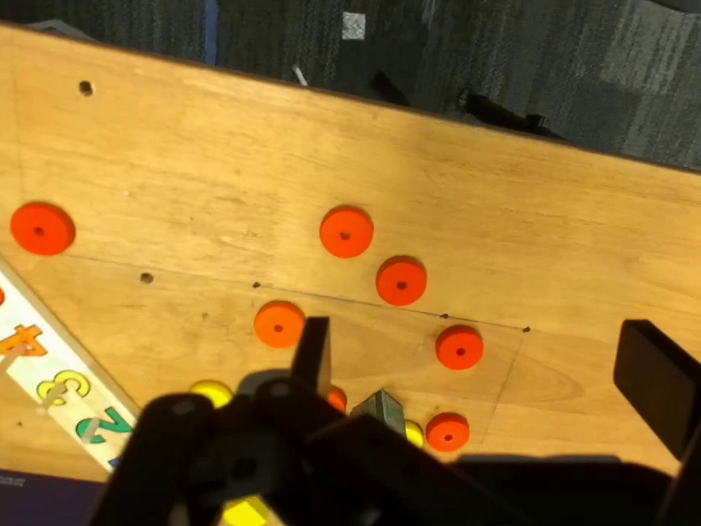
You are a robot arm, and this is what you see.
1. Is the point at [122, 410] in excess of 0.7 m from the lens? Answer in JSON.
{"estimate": false}
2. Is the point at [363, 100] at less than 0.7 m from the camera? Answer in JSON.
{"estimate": true}
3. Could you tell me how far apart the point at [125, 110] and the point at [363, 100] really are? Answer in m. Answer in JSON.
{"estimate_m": 0.148}
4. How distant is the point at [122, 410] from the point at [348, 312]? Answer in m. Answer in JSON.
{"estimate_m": 0.194}
